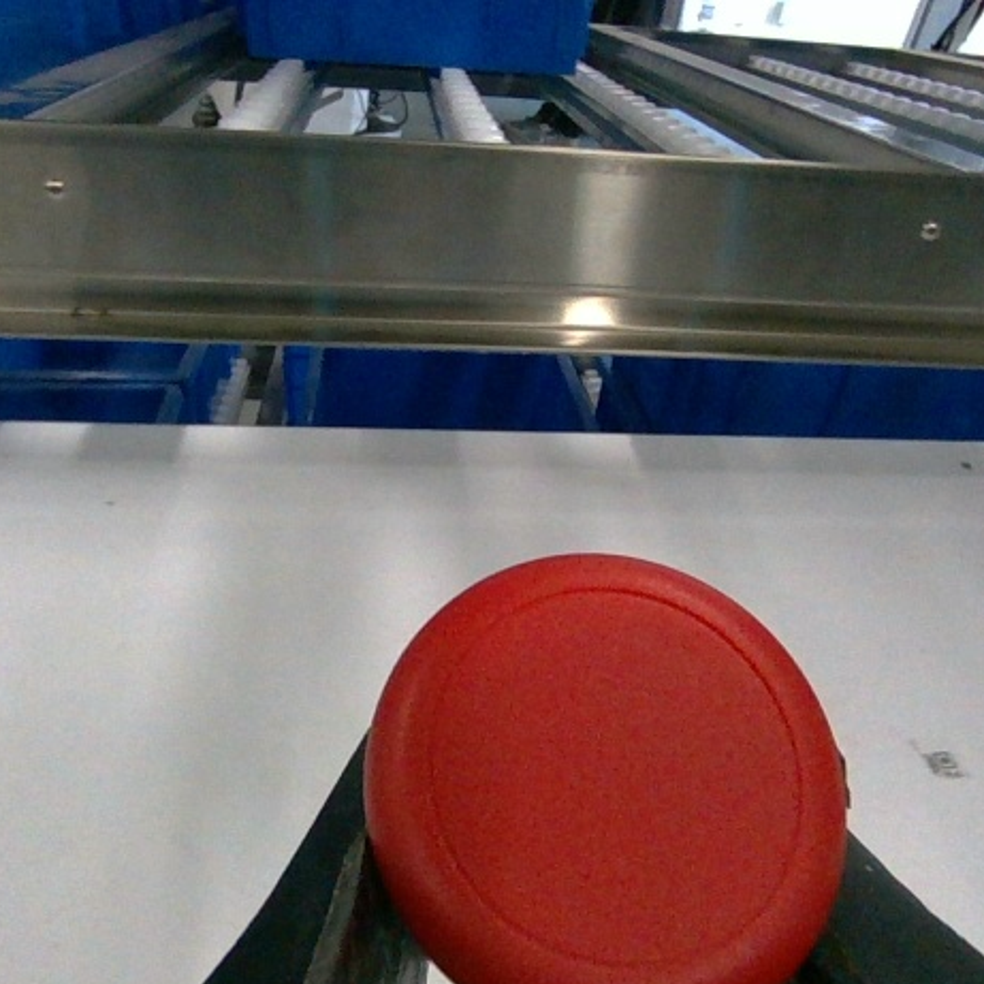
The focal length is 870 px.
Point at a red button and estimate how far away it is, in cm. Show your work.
Location: (607, 795)
Edge pixels: (366, 789), (844, 789)
Apparent span = 844 - 366 = 478 px
Real span ≈ 3.6 cm
Depth = focal length × real span / apparent span = 870 × 3.6 / 478 = 6.6 cm
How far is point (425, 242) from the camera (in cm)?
39.1
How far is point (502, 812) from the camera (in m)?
0.065
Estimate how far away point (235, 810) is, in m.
0.332
